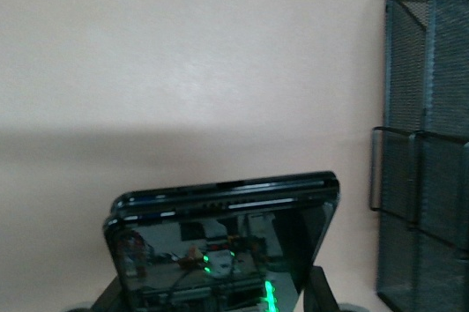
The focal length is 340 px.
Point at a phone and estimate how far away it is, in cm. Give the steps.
Location: (214, 258)
Edges: (122, 284), (312, 265)
Span in pixels = sqrt((312 - 122)**2 + (284 - 265)**2) = 191 px
Actual span ~ 6.3 cm
Depth = focal length * actual span / span in pixels = 340 * 6.3 / 191 = 11.2 cm
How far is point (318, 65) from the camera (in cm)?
34.7
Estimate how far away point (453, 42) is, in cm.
26.8
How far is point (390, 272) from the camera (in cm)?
36.7
